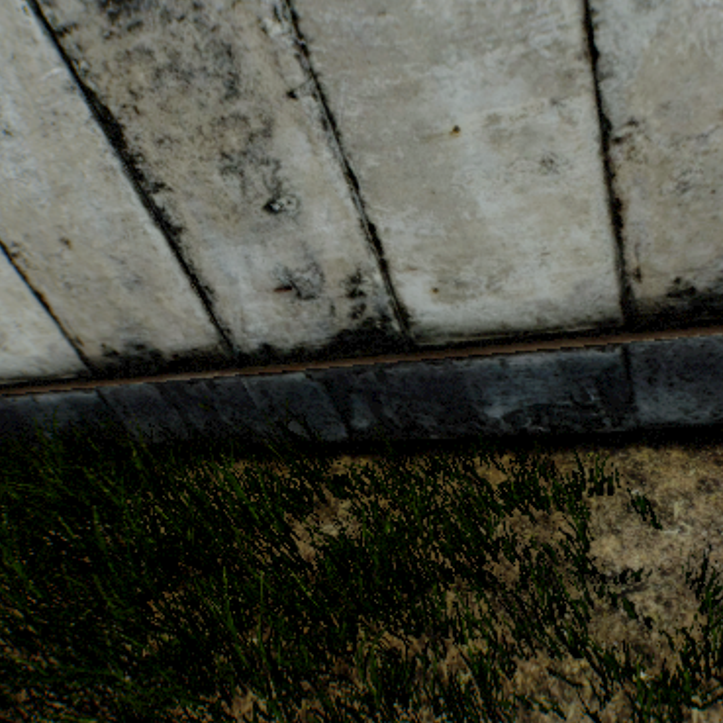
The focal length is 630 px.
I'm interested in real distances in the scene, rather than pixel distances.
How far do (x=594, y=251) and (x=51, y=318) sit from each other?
11.8 feet

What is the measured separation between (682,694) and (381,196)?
2.60 meters

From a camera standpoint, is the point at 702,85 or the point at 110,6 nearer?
the point at 702,85

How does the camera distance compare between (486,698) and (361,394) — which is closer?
(486,698)

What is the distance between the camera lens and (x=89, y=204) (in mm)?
3772

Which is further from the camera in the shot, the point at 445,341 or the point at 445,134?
the point at 445,341

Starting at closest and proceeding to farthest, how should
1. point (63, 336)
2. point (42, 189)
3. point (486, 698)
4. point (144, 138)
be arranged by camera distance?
point (486, 698), point (144, 138), point (42, 189), point (63, 336)

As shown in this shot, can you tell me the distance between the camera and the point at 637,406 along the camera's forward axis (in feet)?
11.1

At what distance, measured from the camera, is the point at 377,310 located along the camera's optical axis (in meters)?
3.58

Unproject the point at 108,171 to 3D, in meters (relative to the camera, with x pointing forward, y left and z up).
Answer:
(3.57, 1.36, 1.05)

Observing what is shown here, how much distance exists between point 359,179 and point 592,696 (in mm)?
2585

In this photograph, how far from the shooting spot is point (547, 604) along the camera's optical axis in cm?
292

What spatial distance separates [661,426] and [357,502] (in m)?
1.92

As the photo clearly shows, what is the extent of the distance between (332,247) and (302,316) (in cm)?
55

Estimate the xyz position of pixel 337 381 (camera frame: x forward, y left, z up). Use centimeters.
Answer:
(399, 12, -11)

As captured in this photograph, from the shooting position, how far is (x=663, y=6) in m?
2.21

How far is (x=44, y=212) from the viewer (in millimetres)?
3923

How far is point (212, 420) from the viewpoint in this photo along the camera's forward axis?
183 inches

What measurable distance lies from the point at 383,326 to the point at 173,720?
2278mm

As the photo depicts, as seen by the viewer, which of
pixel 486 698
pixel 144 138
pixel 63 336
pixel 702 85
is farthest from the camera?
pixel 63 336

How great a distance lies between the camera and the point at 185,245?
12.3ft

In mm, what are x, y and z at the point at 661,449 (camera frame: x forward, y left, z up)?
(3522, -1771, -511)

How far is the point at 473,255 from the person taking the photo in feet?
10.4
